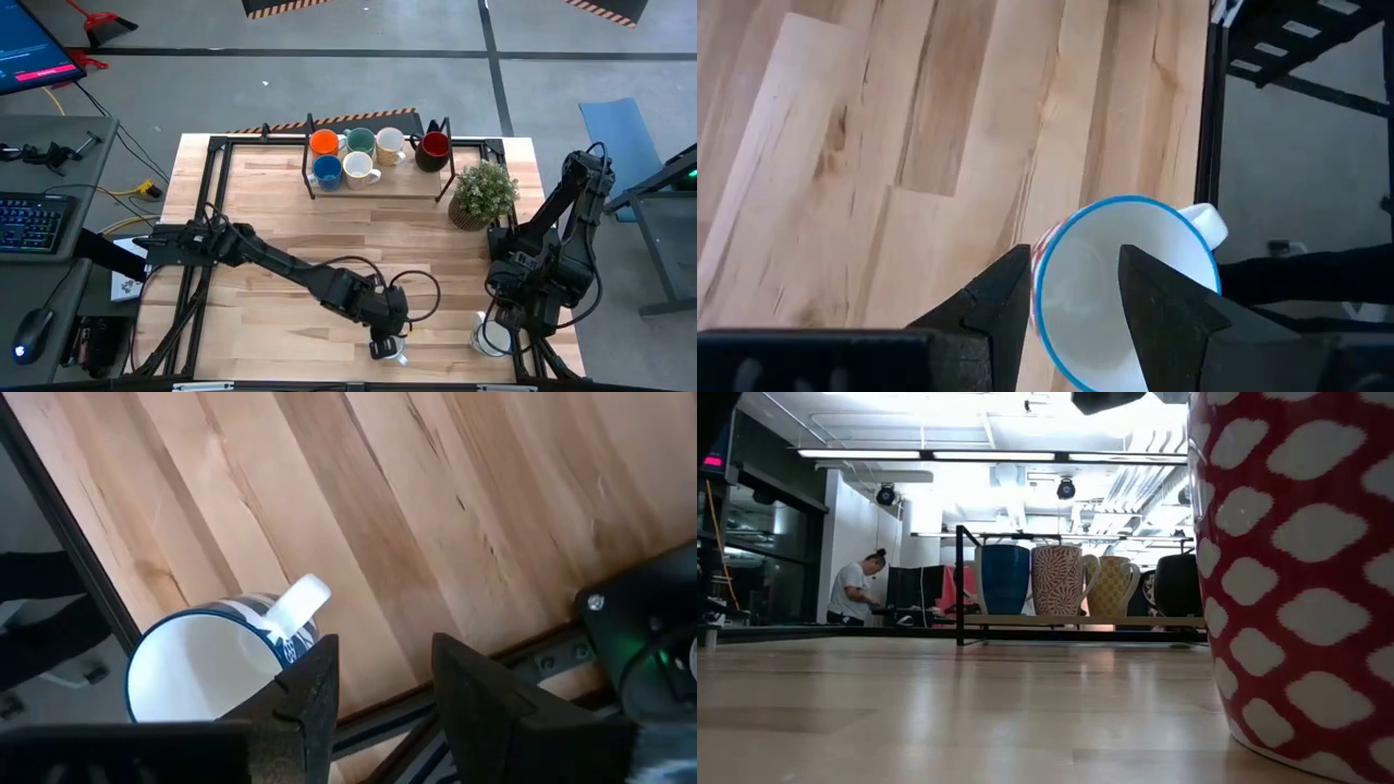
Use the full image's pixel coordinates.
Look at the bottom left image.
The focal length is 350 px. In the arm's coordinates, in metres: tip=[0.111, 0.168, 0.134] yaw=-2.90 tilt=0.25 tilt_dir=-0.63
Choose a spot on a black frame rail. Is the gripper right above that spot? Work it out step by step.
Black frame rail: pixel (78, 542)
Where the gripper would land: (402, 581)
Error right in the picture ≈ -0.255 m
Error up in the picture ≈ 0.025 m
Picture right, in the arm's axes = (cos(yaw), sin(yaw)) = (cos(-2.90), sin(-2.90)) = (-0.971, -0.239)
Picture up, in the arm's axes = (-sin(yaw), cos(yaw)) = (0.239, -0.971)
Move = error right × picture right + error up × picture up = -0.255 × (-0.971, -0.239) + 0.025 × (0.239, -0.971) = (0.254, 0.037) m
Target = tip + move = (0.111, 0.168) + (0.254, 0.037) = (0.365, 0.205) m
Distance to move = √(0.254² + 0.037²) = 0.257 m
Lined up (within 0.02 m)? 0.257 ≥ 0.02, so no
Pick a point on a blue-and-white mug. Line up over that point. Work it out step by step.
Blue-and-white mug: pixel (207, 669)
Where the gripper would land: (402, 581)
Error right in the picture ≈ -0.117 m
Error up in the picture ≈ -0.050 m
Picture right, in the arm's axes = (cos(yaw), sin(yaw)) = (cos(-2.90), sin(-2.90)) = (-0.971, -0.239)
Picture up, in the arm's axes = (-sin(yaw), cos(yaw)) = (0.239, -0.971)
Move = error right × picture right + error up × picture up = -0.117 × (-0.971, -0.239) + (-0.050) × (0.239, -0.971) = (0.102, 0.077) m
Target = tip + move = (0.111, 0.168) + (0.102, 0.077) = (0.213, 0.245) m
Distance to move = √(0.102² + 0.077²) = 0.128 m
Lined up before the move (within 0.02 m)? 0.128 ≥ 0.02, so no
